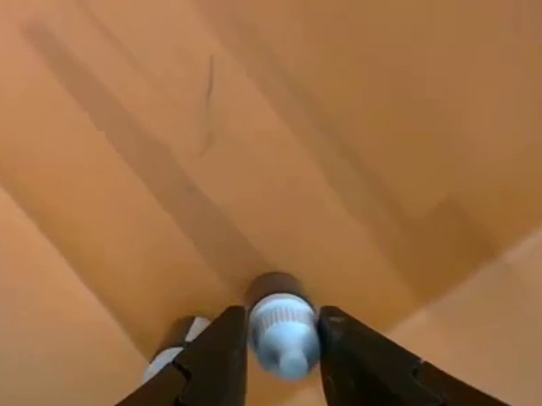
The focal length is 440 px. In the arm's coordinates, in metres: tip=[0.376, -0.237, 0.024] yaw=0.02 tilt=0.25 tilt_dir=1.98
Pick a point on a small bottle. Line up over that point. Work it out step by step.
Small bottle: at (281, 332)
Going straight down, the gripper lands at: (284, 322)
Offset right in the image ≈ -0.001 m
Offset up in the image ≈ 0.001 m
Image right, in the arm's axes = (cos(yaw), sin(yaw)) = (cos(0.02), sin(0.02)) = (1.000, 0.020)
Image up, in the arm's axes = (-sin(yaw), cos(yaw)) = (-0.020, 1.000)
Move = offset right · image right + offset up · image up = -0.001 · (1.000, 0.020) + 0.001 · (-0.020, 1.000) = (-0.001, 0.001) m
New position = tip + move = (0.376, -0.237) + (-0.001, 0.001) = (0.375, -0.236) m
Distance to move = √((-0.001)² + 0.001²) = 0.001 m
Already lined up (within 0.02 m)? 0.001 < 0.02, so yes
